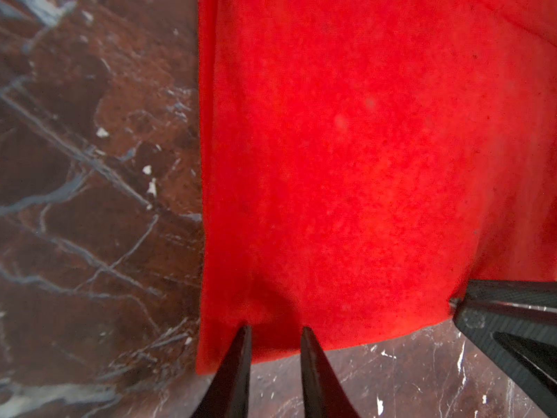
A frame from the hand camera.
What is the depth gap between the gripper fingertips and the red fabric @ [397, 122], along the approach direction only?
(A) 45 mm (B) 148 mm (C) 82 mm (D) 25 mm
A
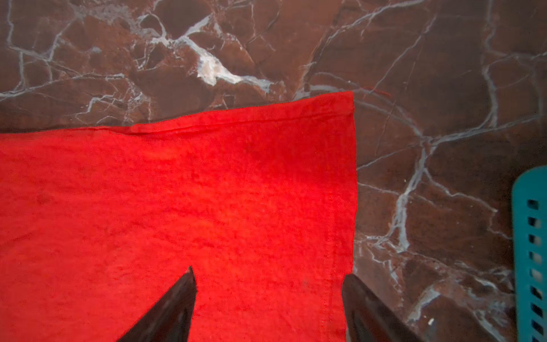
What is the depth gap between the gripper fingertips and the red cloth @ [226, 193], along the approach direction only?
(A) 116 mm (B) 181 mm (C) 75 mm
C
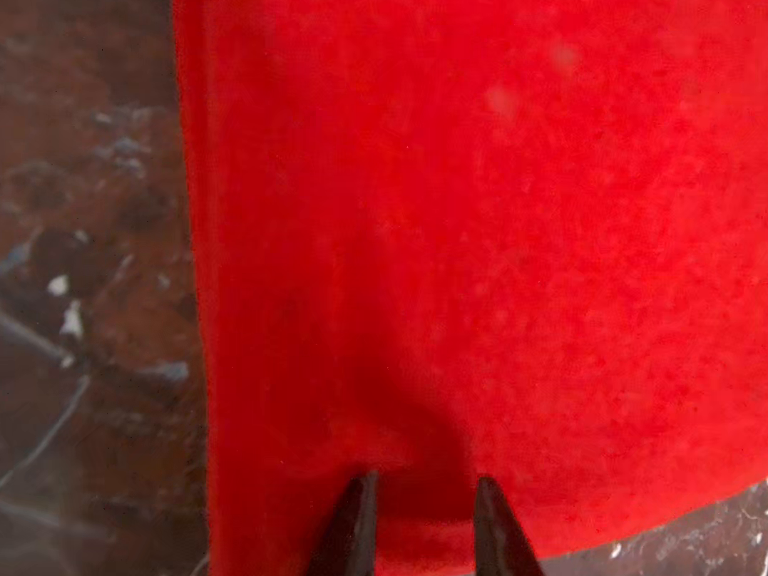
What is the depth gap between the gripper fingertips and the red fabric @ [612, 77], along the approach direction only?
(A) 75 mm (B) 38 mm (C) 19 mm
B
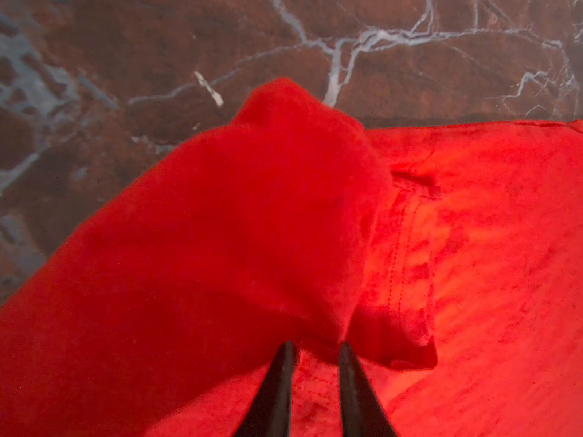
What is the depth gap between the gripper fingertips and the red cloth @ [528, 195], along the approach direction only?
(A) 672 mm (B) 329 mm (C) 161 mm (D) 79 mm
D
